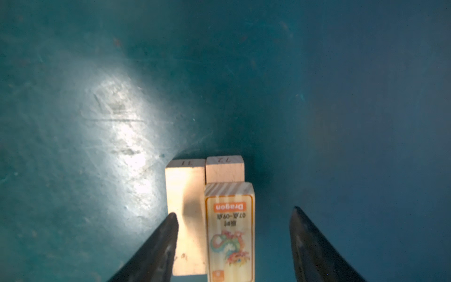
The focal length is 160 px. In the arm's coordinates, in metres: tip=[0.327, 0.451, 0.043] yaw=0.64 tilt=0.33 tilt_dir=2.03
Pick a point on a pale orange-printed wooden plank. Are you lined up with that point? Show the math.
Pale orange-printed wooden plank: at (229, 234)
Where the gripper would land: (225, 219)
Gap right in the picture ≈ 0.002 m
Gap up in the picture ≈ -0.008 m
Picture right, in the arm's axes = (cos(yaw), sin(yaw)) = (cos(0.64), sin(0.64)) = (0.802, 0.597)
Picture up, in the arm's axes = (-sin(yaw), cos(yaw)) = (-0.597, 0.802)
Move = gap right × picture right + gap up × picture up = 0.002 × (0.802, 0.597) + (-0.008) × (-0.597, 0.802) = (0.006, -0.005) m
New position = tip + move = (0.327, 0.451) + (0.006, -0.005) = (0.333, 0.446) m
Length of the move = √(0.006² + (-0.005)²) = 0.008 m
Lined up (within 0.02 m)? 0.008 < 0.02, so yes
